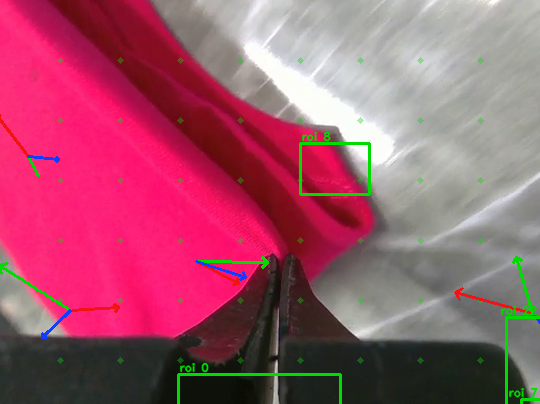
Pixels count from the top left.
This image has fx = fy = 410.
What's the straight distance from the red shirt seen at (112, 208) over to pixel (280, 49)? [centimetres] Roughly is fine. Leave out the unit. 13
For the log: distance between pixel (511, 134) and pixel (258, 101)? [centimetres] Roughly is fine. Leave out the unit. 10
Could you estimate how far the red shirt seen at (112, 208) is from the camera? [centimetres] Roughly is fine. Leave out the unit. 23
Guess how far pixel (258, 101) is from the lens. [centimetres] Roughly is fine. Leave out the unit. 18
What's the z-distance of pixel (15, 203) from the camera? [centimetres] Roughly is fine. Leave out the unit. 28
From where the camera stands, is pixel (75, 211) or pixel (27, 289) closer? pixel (75, 211)
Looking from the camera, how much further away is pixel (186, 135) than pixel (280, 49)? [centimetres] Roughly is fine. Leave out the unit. 3
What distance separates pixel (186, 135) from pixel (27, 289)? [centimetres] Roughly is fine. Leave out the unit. 32
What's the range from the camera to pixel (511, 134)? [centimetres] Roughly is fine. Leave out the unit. 12
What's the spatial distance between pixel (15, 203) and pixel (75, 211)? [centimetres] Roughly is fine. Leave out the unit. 6
